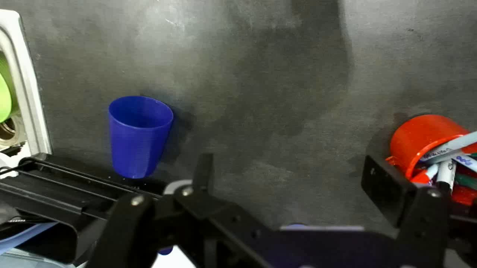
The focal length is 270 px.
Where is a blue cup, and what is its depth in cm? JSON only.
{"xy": [138, 145], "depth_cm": 36.5}
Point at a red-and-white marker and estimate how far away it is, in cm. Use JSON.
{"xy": [426, 176], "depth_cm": 28.7}
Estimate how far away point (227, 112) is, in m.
0.388
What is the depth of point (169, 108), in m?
0.404
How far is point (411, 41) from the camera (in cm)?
30.7
